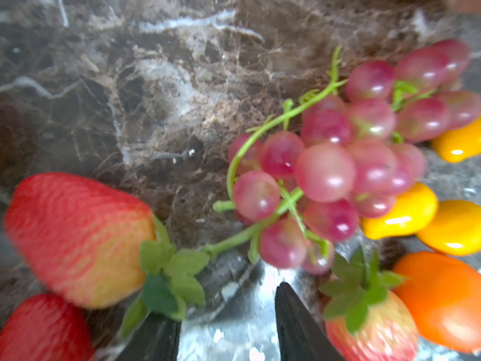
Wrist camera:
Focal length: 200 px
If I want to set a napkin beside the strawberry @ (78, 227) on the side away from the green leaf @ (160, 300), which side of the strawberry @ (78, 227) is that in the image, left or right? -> left
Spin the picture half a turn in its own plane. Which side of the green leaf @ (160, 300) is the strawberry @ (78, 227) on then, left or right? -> right
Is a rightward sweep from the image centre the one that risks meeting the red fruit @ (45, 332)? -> no
